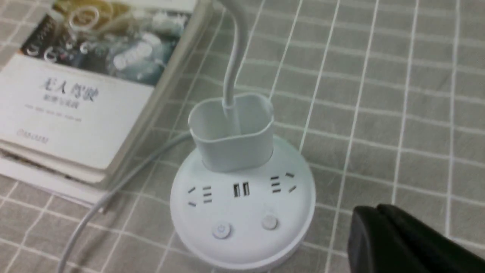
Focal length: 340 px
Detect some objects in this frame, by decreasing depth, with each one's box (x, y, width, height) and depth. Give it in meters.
1. white book: [0, 0, 213, 206], 0.368 m
2. white round power strip: [170, 136, 146, 136], 0.299 m

